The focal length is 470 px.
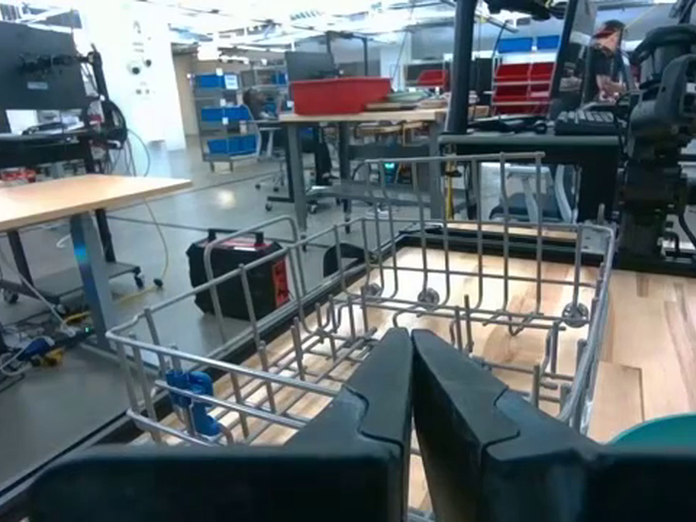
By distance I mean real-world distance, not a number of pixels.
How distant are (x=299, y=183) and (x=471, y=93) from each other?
2356 millimetres

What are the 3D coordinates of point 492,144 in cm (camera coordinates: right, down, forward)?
(35.2, -28.4, 113.0)

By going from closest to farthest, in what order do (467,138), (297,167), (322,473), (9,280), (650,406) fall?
(322,473) → (650,406) → (467,138) → (9,280) → (297,167)

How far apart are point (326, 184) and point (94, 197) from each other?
2.34 meters

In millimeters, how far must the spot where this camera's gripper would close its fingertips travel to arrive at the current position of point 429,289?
463

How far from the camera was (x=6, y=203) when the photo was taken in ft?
5.64

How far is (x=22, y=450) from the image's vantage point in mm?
1647

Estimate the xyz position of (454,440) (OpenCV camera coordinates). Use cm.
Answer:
(1.6, 2.7, 7.0)

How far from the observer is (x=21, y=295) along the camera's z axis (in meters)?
2.77

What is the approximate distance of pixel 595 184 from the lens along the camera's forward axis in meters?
1.04

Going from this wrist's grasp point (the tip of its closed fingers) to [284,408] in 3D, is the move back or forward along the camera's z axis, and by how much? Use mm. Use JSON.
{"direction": "forward", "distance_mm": 291}

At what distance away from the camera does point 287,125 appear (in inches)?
129.71

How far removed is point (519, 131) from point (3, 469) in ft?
6.25

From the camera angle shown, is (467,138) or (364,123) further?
(364,123)

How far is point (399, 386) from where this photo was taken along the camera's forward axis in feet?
0.24

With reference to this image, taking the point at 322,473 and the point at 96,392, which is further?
the point at 96,392

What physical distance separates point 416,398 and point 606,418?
0.35 metres

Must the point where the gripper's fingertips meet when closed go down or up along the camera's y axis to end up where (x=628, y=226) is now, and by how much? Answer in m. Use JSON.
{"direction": "up", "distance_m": 0.069}

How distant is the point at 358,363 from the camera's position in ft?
1.50

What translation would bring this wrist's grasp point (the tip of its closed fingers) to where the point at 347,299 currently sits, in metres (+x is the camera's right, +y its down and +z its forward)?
(-0.015, 0.026, 0.454)

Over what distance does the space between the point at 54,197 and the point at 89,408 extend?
81.4cm

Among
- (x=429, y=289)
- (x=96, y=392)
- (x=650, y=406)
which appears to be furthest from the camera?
(x=96, y=392)

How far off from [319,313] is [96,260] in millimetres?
1961

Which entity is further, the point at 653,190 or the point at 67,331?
the point at 67,331

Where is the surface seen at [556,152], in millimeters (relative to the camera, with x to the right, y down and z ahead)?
(481, -250, 1063)

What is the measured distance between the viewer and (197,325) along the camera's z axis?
8.224 ft

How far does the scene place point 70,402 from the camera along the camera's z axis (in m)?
1.90
